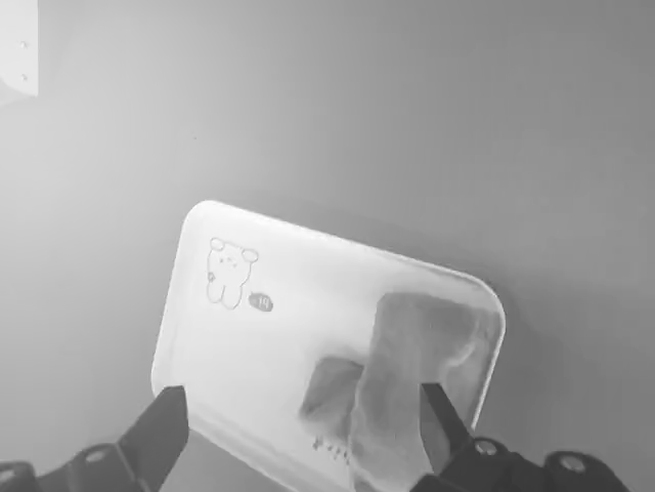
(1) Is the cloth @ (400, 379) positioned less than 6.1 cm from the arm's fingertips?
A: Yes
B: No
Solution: B
